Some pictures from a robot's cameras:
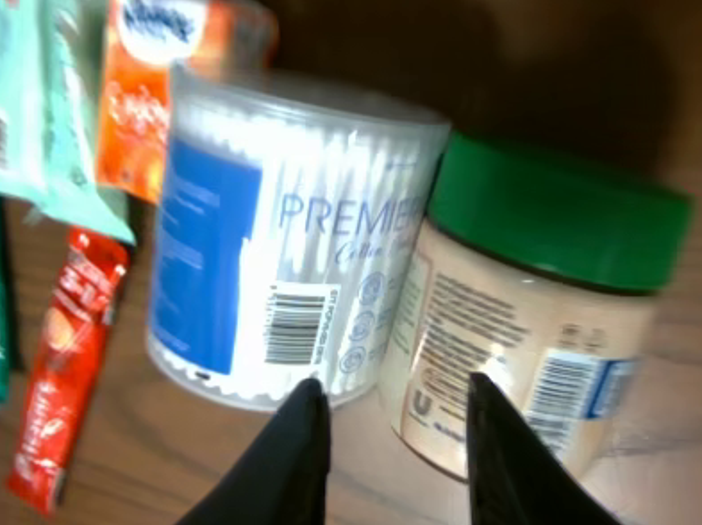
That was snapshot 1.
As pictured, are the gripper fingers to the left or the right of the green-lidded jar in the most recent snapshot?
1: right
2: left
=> 2
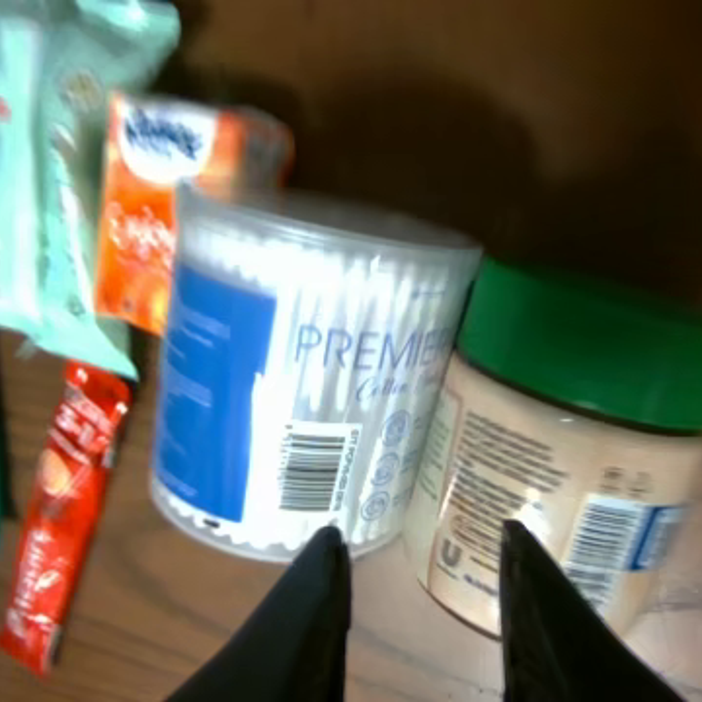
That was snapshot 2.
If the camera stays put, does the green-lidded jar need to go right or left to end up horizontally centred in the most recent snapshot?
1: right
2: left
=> 2
